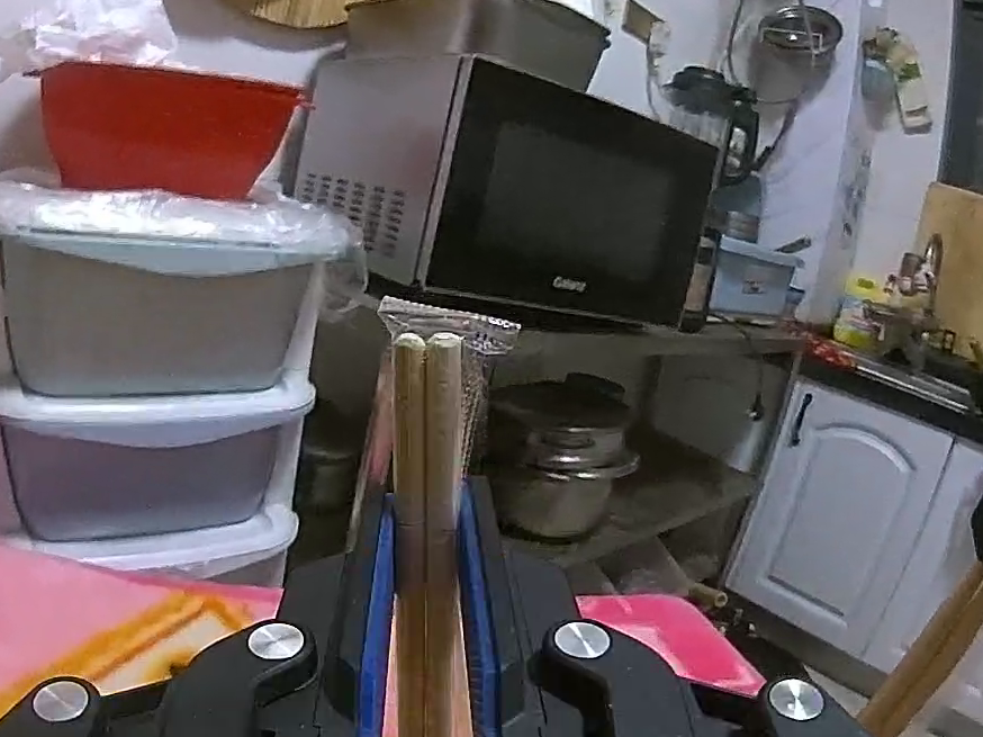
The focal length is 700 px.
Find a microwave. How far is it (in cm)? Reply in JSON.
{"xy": [481, 179], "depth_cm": 72.4}
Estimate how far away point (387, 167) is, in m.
0.783
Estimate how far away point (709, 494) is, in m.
1.365
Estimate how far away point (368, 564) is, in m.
0.099
